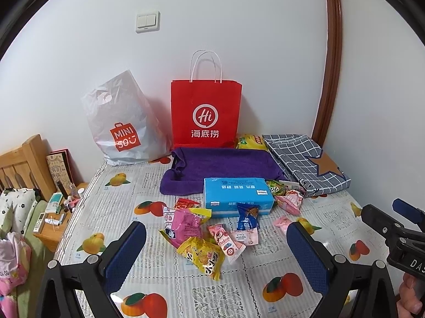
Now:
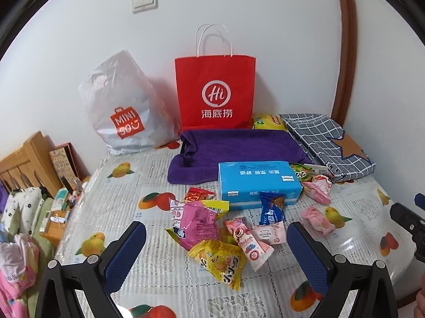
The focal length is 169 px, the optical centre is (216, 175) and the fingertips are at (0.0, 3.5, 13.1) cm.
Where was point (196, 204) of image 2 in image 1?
[184, 211]
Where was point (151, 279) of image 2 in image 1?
[145, 271]
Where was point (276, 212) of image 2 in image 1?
[251, 220]
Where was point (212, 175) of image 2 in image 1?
[198, 188]
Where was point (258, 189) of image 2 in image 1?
[236, 200]
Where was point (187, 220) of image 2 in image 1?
[177, 223]
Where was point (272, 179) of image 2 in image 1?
[248, 192]
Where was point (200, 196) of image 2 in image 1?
[188, 205]
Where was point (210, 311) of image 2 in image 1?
[195, 298]
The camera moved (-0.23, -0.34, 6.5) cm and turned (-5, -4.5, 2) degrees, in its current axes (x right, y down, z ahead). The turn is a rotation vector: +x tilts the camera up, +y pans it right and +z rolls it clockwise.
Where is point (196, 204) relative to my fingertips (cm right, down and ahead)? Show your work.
Match in image 1: (184, 211)
Lens distortion: small
Without the rotation = (184, 211) rotated by (5, 4.5, -2) degrees = (199, 196)
Shift in y = 196 - 204 = -8 px, too small to triangulate
Depth by eye ≈ 26.0 cm
Right of the camera ≈ -3.2 cm
Down from the camera ≈ 4.7 cm
From the fingertips = (right, down, depth) - fingertips = (-3.2, 4.7, 26.0) - (0.0, 3.5, 13.1) = (-3.2, 1.2, 12.9) cm
Would closing now pinch that exact spot? no
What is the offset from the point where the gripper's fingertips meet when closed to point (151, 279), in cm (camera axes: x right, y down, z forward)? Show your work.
Match in image 1: (145, 271)
Lens distortion: noticeable, but triangulation still works here
Without the rotation = (145, 271) rotated by (5, 4.5, -2) degrees = (166, 252)
Shift in y = 252 - 279 = -27 px
Pixels from centre = 252 - 175 = 77 px
Depth = (focal length * move down - pixels from centre * move ahead) / shift = (169 * (-0.34) - 77 * 6.5) / (-27) = (-57.46 - 500.5) / (-27) = -557.96 / (-27) = 20.7 cm
Right of the camera ≈ -9.9 cm
Down from the camera ≈ 15.9 cm
From the fingertips = (right, down, depth) - fingertips = (-9.9, 15.9, 20.7) - (0.0, 3.5, 13.1) = (-9.9, 12.4, 7.6) cm
Would closing now pinch that exact spot? no
